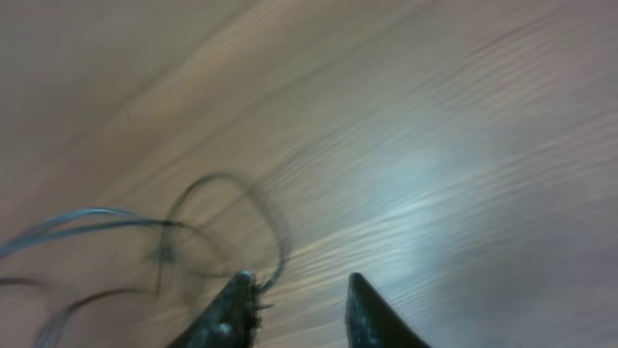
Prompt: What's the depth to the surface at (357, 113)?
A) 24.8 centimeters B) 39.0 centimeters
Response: B

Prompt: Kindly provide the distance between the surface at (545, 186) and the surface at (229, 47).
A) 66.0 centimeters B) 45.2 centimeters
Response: B

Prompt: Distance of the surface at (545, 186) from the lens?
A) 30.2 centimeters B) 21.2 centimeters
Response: A

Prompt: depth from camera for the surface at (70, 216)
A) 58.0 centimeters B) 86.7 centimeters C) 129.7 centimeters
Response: A

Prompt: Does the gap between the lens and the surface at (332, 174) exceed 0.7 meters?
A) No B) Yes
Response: A

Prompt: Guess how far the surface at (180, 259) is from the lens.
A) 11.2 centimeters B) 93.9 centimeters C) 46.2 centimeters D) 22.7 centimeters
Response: C

